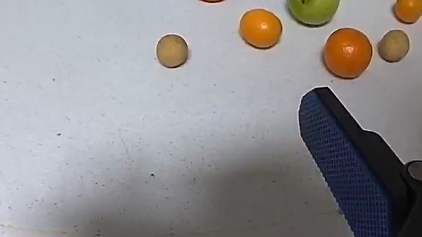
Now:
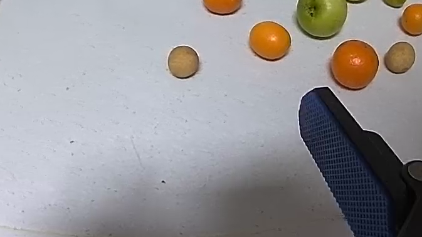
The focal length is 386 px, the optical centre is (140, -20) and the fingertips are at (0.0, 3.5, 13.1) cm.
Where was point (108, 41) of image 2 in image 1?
[96, 31]
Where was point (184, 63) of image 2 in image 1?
[172, 52]
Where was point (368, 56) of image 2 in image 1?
[361, 44]
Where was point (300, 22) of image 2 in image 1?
[292, 9]
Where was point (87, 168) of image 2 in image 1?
[74, 163]
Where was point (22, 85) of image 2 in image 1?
[8, 77]
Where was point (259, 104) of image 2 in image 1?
[250, 94]
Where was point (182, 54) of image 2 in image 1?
[170, 43]
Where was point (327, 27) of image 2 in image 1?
[319, 15]
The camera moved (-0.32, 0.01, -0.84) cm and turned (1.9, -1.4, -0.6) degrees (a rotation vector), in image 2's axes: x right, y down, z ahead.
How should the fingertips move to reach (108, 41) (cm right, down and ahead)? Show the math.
Same point in image 1: (96, 31)
Lens distortion: small
With the camera's turn undone = (96, 31) rotated by (-1.9, 1.4, 0.6) degrees = (105, 44)
Parallax in x = 105 - 108 = -3 px, too small to triangulate
Estimated depth ≈ 36.8 cm
Right of the camera = (x - centre x) × depth / focal length = (108 - 140) × 36.8 / 386 = -3.1 cm
Down from the camera = (y - centre y) × depth / focal length = (41 - (-20)) × 36.8 / 386 = 5.8 cm
From the fingertips = (right, down, depth) - fingertips = (-3.1, 5.8, 36.8) - (0.0, 3.5, 13.1) = (-3.1, 2.3, 23.7) cm
Between the fingers? no
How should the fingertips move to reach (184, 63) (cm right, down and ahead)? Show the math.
Same point in image 1: (172, 52)
Lens distortion: small
With the camera's turn undone = (172, 52) rotated by (-1.9, 1.4, 0.6) degrees = (181, 66)
Parallax in x = 181 - 184 = -3 px, too small to triangulate
Estimated depth ≈ 31.2 cm
Right of the camera = (x - centre x) × depth / focal length = (184 - 140) × 31.2 / 386 = 3.6 cm
Down from the camera = (y - centre y) × depth / focal length = (63 - (-20)) × 31.2 / 386 = 6.7 cm
From the fingertips = (right, down, depth) - fingertips = (3.6, 6.7, 31.2) - (0.0, 3.5, 13.1) = (3.6, 3.2, 18.1) cm
Between the fingers? no
